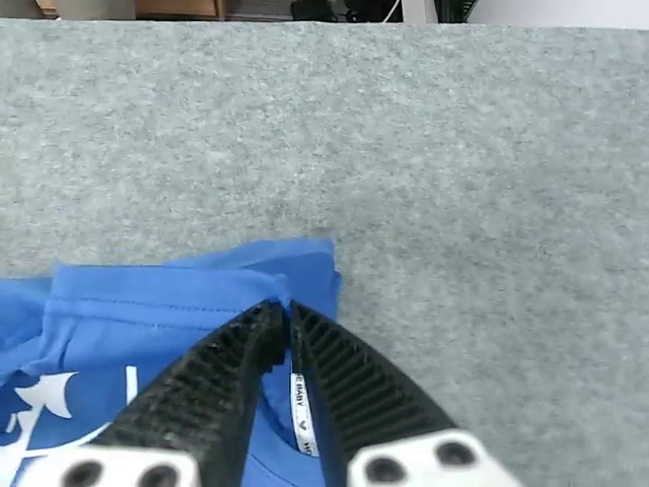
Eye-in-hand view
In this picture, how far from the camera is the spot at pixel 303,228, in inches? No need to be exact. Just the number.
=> 11
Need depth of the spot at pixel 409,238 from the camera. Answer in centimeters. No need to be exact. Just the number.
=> 29
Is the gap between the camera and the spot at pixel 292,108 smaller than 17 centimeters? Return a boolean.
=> False
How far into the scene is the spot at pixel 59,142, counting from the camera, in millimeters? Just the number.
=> 305
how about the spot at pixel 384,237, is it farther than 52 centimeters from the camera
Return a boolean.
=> False
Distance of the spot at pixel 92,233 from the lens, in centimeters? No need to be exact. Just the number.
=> 29
